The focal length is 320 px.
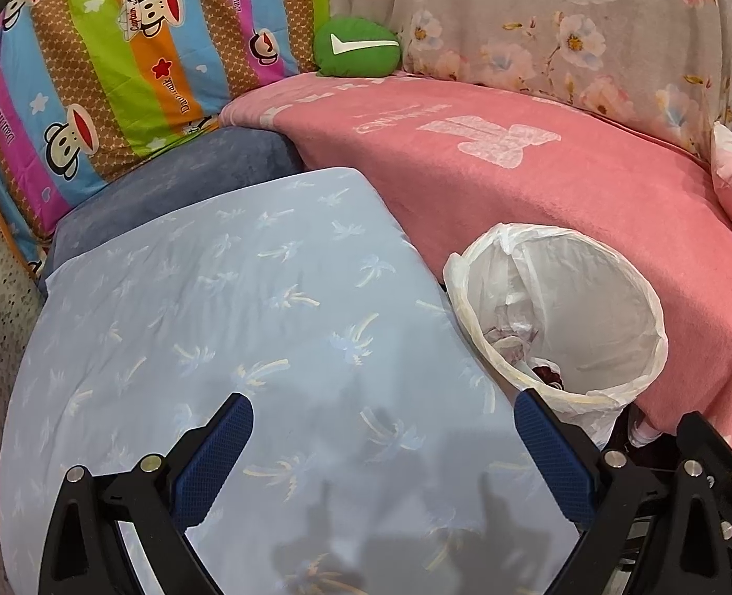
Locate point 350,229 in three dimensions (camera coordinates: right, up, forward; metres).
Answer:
(-0.019, 0.085, 0.397)

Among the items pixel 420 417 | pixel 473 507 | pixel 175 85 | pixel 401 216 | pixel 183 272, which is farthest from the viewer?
pixel 175 85

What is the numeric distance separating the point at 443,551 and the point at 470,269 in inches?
10.55

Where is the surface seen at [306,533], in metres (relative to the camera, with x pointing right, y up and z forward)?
(-0.043, -0.158, 0.171)

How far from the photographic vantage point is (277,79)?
38.97 inches

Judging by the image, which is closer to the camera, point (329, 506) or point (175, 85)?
point (329, 506)

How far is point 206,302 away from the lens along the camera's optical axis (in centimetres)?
32.8

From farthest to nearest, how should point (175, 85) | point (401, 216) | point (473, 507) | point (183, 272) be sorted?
point (175, 85), point (401, 216), point (183, 272), point (473, 507)

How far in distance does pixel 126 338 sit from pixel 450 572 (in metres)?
0.394

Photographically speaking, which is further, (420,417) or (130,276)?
(130,276)

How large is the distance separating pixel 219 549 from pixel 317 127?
0.734 metres

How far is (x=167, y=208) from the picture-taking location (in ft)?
2.030

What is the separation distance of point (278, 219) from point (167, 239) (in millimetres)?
194

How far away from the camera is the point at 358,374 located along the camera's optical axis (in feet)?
0.840

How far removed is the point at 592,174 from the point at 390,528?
55.7 centimetres

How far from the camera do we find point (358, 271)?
1.127 ft

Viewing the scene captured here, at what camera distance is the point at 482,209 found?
43.7 cm

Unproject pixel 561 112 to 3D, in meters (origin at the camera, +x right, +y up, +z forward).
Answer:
(0.527, 0.513, 0.651)

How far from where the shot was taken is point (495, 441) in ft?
0.670

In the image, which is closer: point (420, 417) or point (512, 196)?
point (420, 417)

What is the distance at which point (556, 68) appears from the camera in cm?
65.7

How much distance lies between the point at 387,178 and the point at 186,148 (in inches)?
28.95

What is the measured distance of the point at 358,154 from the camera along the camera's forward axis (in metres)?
0.569
